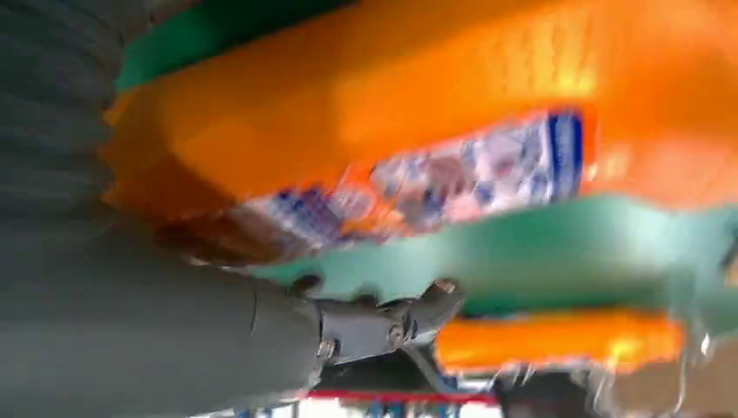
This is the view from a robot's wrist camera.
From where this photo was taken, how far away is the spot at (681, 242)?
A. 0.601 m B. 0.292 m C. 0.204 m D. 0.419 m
B
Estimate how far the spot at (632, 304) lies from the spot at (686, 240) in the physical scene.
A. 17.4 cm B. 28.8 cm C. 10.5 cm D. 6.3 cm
A
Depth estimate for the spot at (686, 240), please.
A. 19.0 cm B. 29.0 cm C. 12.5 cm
B
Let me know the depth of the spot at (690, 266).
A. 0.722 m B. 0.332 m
B
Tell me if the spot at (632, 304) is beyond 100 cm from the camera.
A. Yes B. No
B
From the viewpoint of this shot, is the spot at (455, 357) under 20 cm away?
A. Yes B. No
B
